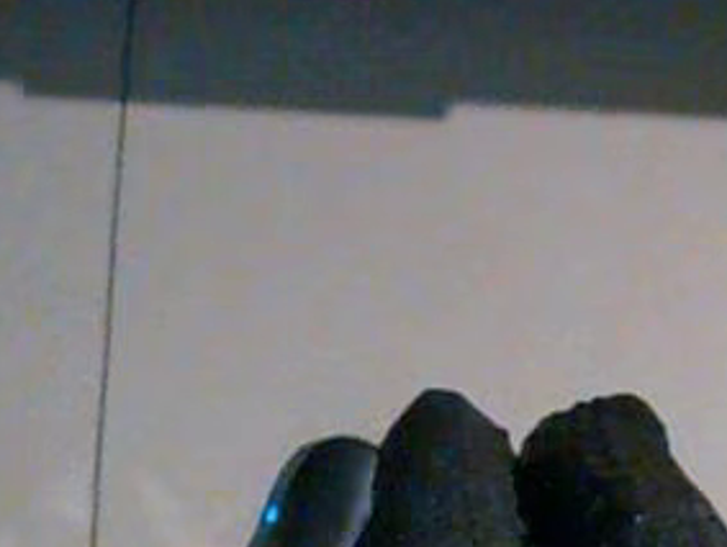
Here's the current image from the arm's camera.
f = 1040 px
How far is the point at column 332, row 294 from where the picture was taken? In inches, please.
Approximately 25.9 inches.
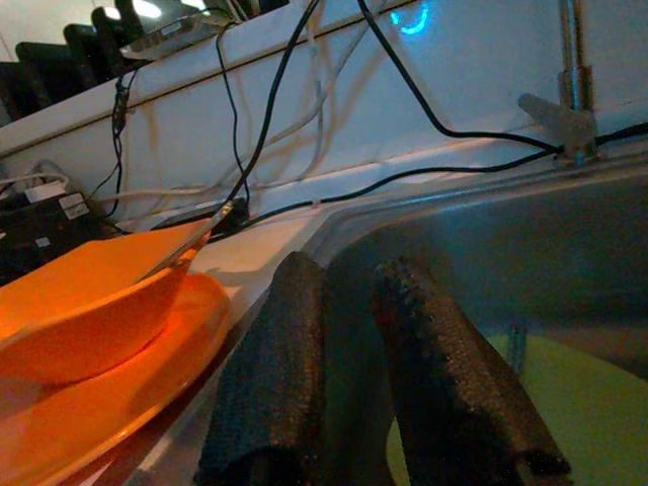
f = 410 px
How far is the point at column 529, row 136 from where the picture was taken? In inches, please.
Approximately 16.7 inches.
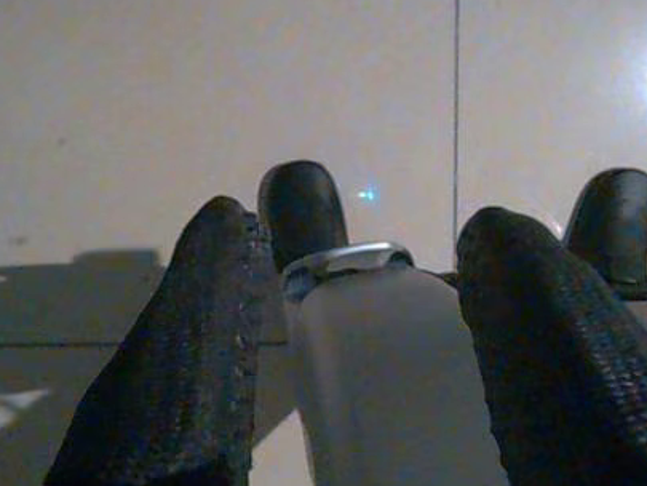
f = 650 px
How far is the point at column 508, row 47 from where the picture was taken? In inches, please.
Approximately 22.7 inches.
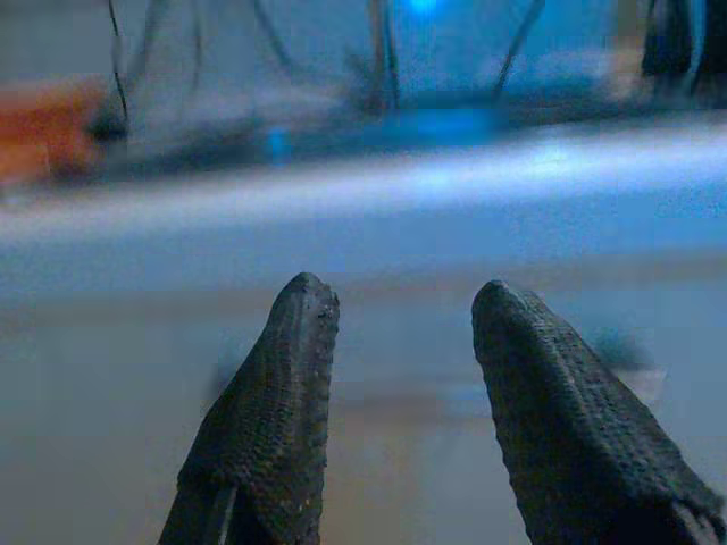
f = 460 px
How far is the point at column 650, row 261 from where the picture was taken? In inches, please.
Approximately 7.1 inches.
